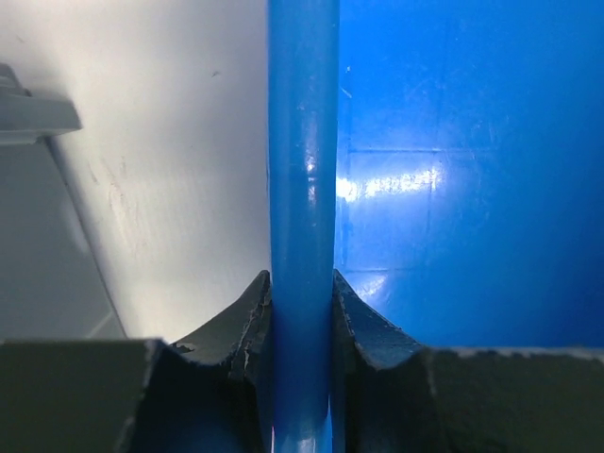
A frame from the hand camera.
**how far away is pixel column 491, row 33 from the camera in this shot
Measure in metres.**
0.193 metres.

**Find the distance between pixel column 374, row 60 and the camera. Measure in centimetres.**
19.2 centimetres.

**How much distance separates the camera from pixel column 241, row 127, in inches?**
8.5 inches.

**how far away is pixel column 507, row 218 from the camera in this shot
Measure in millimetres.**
223 millimetres.

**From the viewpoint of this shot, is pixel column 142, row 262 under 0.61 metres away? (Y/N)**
Y.

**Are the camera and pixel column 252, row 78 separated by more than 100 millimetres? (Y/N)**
Y.

